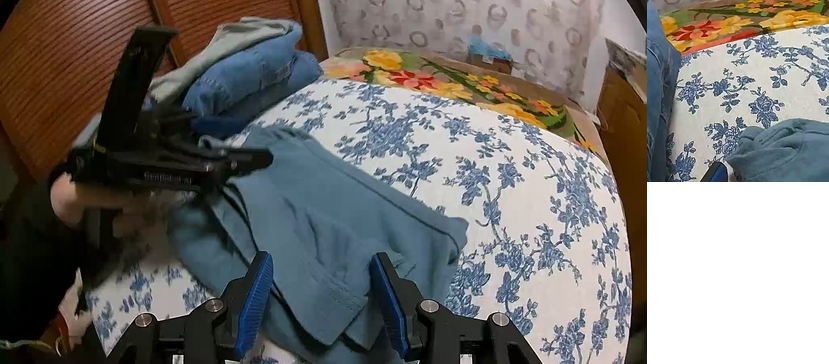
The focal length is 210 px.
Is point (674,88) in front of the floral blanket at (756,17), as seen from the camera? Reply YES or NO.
YES
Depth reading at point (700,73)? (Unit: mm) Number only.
239
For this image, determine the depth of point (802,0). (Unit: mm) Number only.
1059
